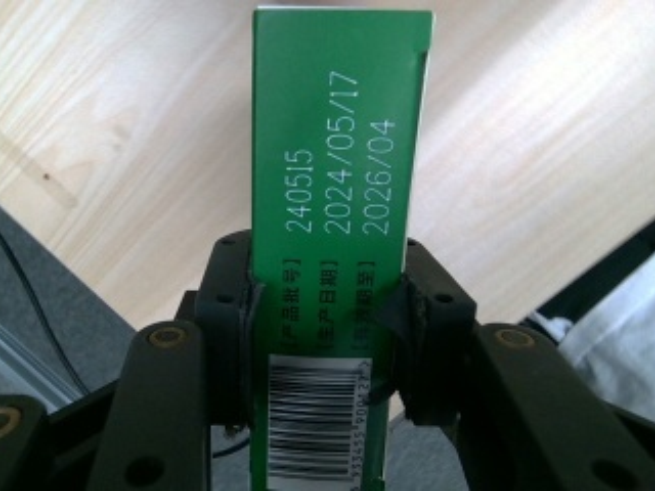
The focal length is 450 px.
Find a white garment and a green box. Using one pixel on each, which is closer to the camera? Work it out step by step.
White garment: pixel (635, 346), depth ≈ 28.8 cm
Green box: pixel (340, 58), depth ≈ 7.2 cm
Depths: 7.2 < 28.8
Closer to the camera: green box
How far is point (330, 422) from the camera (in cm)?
8.9
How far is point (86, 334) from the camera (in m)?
1.001
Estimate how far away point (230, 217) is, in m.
0.254
